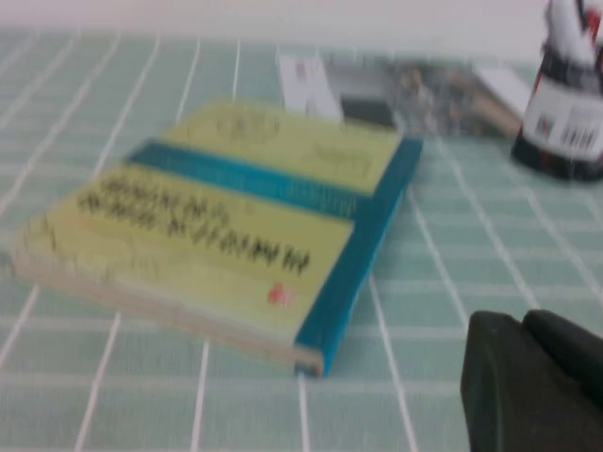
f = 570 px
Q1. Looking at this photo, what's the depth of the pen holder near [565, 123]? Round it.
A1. The pen holder near [565, 123] sits about 19 in away.

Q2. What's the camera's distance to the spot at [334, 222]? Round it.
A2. 14 in, roughly.

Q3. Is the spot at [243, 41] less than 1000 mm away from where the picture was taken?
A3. yep

